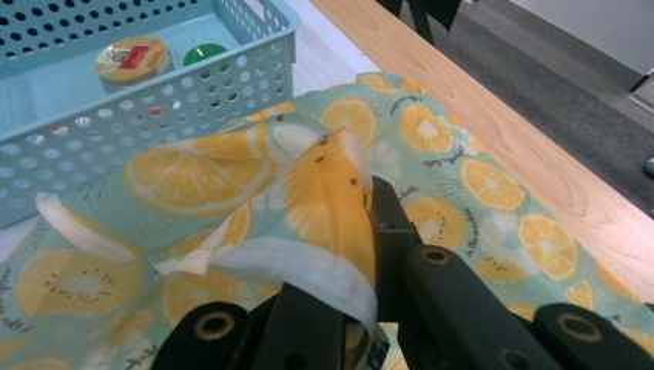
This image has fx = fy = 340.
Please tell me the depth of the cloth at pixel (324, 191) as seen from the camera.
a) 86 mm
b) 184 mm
a
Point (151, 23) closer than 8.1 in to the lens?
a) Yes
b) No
b
